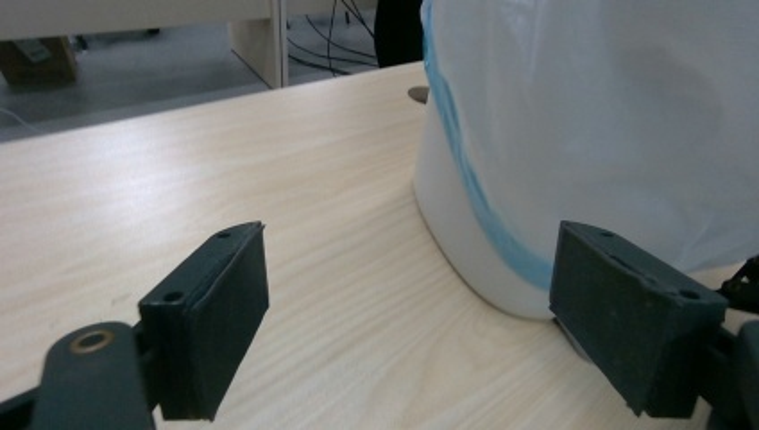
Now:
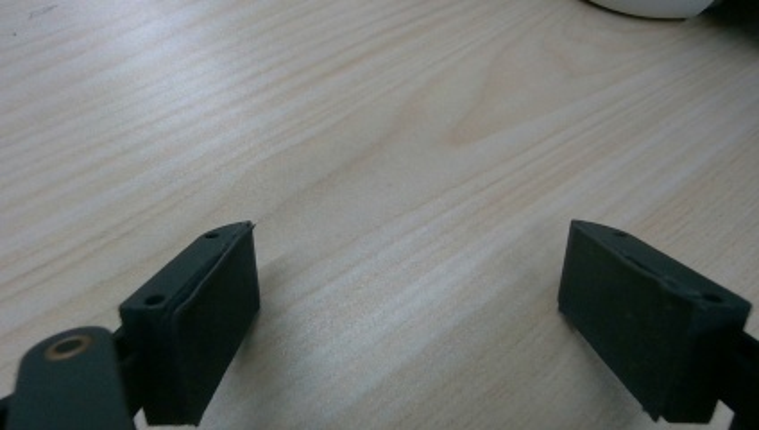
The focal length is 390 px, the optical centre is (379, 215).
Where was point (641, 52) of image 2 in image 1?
[521, 345]
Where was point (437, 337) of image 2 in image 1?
out of view
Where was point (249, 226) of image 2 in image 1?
on the gripper
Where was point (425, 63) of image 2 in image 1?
[385, 355]
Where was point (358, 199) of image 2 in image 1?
out of view
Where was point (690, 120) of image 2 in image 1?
[549, 403]
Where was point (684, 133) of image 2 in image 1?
[545, 414]
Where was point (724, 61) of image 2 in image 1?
[569, 353]
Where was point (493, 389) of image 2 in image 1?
out of view
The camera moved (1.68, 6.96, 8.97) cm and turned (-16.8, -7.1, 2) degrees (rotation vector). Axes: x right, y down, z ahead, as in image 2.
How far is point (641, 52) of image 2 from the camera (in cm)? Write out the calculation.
Same point in image 1: (521, 345)
Lens distortion: small
With the camera's turn undone = (521, 345) rotated by (16.8, 7.1, -2) degrees = (572, 224)
Disparity in y = 224 - 52 = 172 px
Pixels from centre = 224 - 215 = 9 px
Depth = (focal length · move down - pixels from centre · move ahead) / disparity = (390 · 6.96 - 9 · 8.97) / 172 = (2714.4 - 80.73) / 172 = 2633.67 / 172 = 15.3 cm
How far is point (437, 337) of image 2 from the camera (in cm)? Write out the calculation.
Same point in image 1: out of view, so can't triangulate
Depth ≈ 9.9 cm
